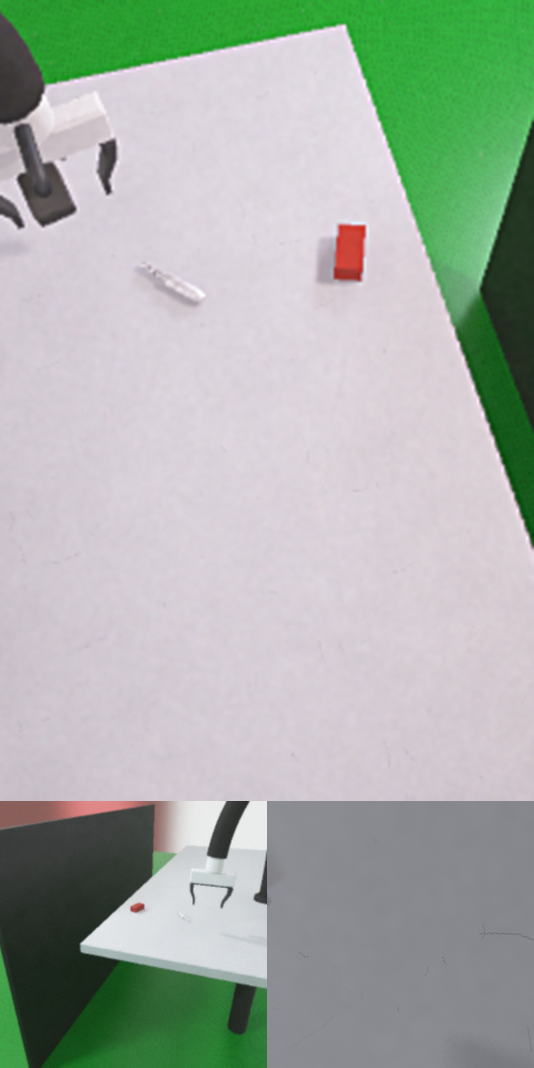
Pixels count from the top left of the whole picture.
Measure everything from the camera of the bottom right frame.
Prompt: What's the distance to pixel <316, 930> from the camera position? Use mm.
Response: 171 millimeters

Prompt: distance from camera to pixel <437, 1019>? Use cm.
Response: 18.3 centimeters

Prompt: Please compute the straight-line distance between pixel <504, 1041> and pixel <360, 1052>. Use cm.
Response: 6.7 centimeters

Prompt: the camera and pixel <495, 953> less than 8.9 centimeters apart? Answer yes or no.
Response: no

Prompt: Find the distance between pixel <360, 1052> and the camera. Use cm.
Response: 18.5 centimeters

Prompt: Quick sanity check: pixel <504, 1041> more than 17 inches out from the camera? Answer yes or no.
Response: no

